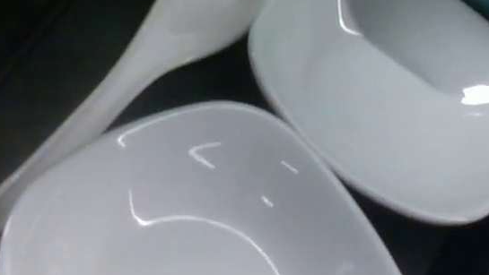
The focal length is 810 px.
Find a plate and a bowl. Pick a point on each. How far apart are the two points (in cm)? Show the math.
Plate: pixel (398, 81), depth ≈ 38.4 cm
Bowl: pixel (191, 227), depth ≈ 30.2 cm
Difference across the image ≈ 10.2 cm
Depth difference = 38.4 − 30.2 = 8.2 cm
Straight-line distance = √(difference across the image² + depth difference²) = √(10.2² + 8.2²) = 13.1 cm
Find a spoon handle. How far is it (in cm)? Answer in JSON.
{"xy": [127, 80], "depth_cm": 33.1}
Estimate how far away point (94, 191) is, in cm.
28.0
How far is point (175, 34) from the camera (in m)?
0.350
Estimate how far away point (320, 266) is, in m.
0.300
